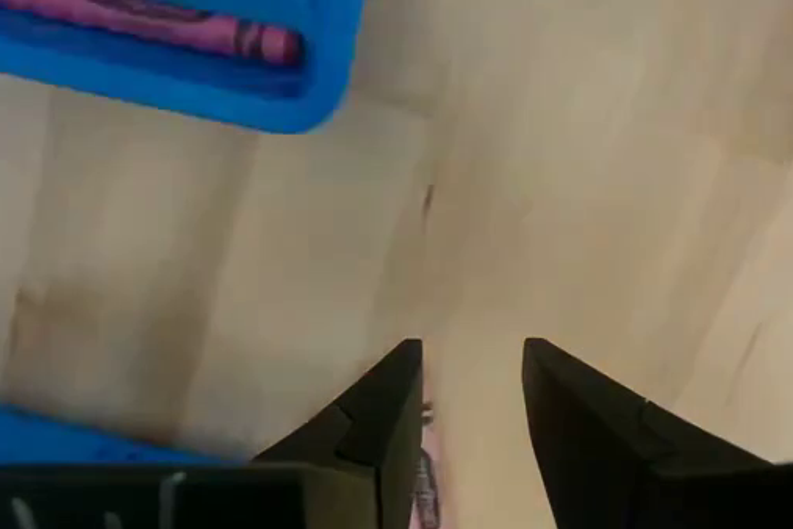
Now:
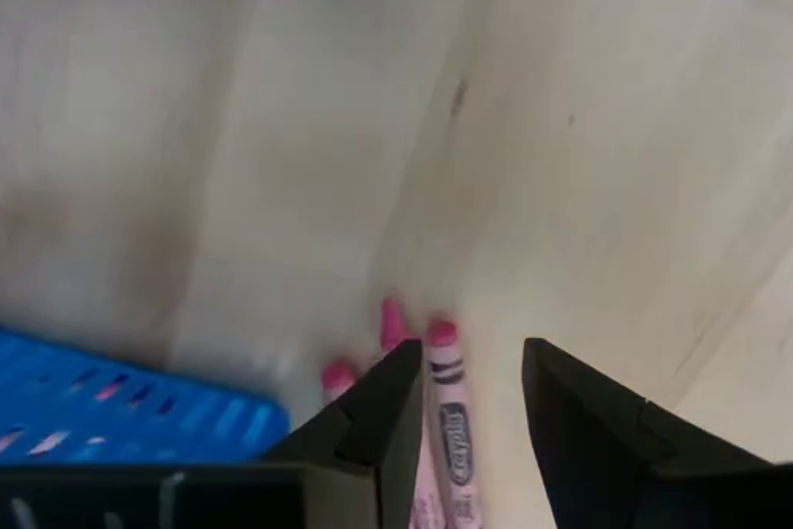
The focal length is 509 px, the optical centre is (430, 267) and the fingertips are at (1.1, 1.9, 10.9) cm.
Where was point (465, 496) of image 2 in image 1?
out of view
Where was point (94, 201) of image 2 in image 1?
[122, 294]
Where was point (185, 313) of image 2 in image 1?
[192, 397]
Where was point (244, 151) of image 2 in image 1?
[252, 252]
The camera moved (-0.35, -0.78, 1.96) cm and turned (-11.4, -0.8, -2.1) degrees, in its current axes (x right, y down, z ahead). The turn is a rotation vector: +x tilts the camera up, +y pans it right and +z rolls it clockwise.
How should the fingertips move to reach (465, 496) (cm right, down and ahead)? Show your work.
In image 1: out of view, so can't triangulate
Depth by eye ≈ 14.7 cm
Right of the camera = (x - centre x) × depth / focal length = (465 - 430) × 14.7 / 509 = 1.0 cm
Down from the camera = (y - centre y) × depth / focal length = (496 - 267) × 14.7 / 509 = 6.6 cm
Offset = (right, down, depth) - fingertips = (1.0, 6.6, 14.7) - (1.1, 1.9, 10.9) = (-0.1, 4.7, 3.8) cm
If I closed now, would that point be between the fingertips? no
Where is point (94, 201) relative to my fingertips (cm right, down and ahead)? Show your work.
In image 1: (122, 294)
Lens distortion: small
With the camera's turn undone = (122, 294) rotated by (11.4, 0.8, 2.1) degrees = (129, 181)
Disparity in x = 129 - 94 = 35 px
Pixels from centre = 129 - 430 = -301 px
Depth = (focal length × move right - pixels from centre × move ahead) / disparity = (509 × (-0.35) - (-301) × 1.96) / 35 = (-178.15 - (-589.96)) / 35 = 411.81 / 35 = 11.8 cm
Right of the camera = (x - centre x) × depth / focal length = (94 - 430) × 11.8 / 509 = -7.8 cm
Down from the camera = (y - centre y) × depth / focal length = (201 - 267) × 11.8 / 509 = -1.5 cm
Offset = (right, down, depth) - fingertips = (-7.8, -1.5, 11.8) - (1.1, 1.9, 10.9) = (-8.9, -3.4, 0.9) cm
If I closed now, would that point be between the fingertips? no
